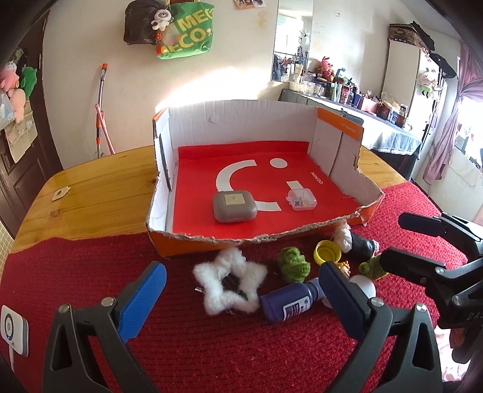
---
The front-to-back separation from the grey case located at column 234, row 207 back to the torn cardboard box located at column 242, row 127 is 4 inches.
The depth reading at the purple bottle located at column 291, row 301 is 5 inches.
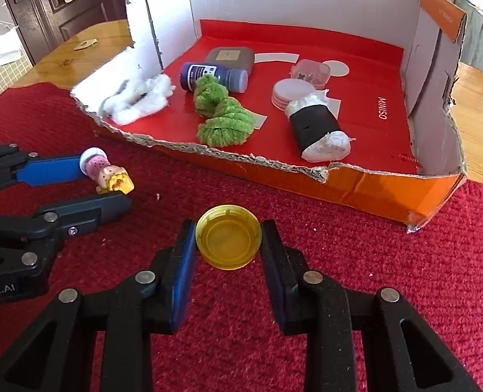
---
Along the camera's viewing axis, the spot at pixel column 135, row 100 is 8 inches out.
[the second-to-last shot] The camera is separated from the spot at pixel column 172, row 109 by 10 inches.
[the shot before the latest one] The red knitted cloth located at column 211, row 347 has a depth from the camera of 5 inches.
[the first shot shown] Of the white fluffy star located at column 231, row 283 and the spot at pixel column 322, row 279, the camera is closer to the spot at pixel column 322, row 279.
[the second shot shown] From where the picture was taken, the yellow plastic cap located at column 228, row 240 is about 5 inches away.
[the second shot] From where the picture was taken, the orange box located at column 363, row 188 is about 4 inches away.
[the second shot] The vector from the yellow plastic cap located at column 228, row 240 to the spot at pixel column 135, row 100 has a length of 6 inches.
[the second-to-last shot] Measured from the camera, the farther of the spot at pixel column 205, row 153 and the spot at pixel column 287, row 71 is the spot at pixel column 287, row 71.
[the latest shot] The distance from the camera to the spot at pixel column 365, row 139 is 7 inches.
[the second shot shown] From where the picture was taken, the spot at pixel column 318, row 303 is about 3 inches away.
